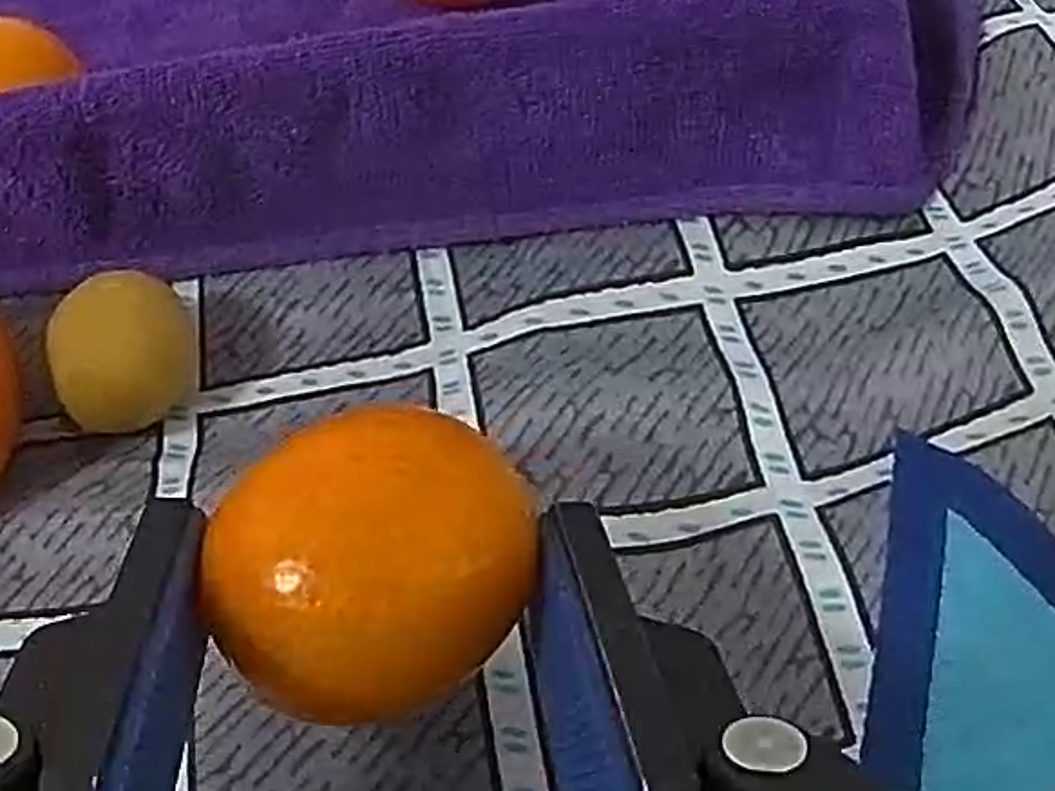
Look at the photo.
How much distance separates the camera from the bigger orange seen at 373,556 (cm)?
9.9 cm
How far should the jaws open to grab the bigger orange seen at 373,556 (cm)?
3.3 cm
